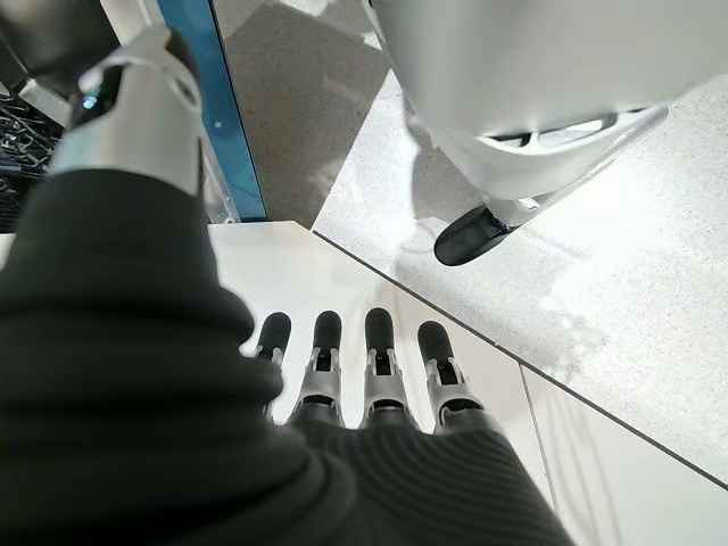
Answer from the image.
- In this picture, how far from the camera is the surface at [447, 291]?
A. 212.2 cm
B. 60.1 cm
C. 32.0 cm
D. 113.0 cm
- B. 60.1 cm
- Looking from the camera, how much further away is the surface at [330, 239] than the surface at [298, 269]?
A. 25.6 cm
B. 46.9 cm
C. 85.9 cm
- A. 25.6 cm
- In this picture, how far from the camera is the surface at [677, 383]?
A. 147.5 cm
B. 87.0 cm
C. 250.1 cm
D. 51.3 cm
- D. 51.3 cm
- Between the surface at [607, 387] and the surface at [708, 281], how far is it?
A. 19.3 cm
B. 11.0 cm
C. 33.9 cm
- A. 19.3 cm
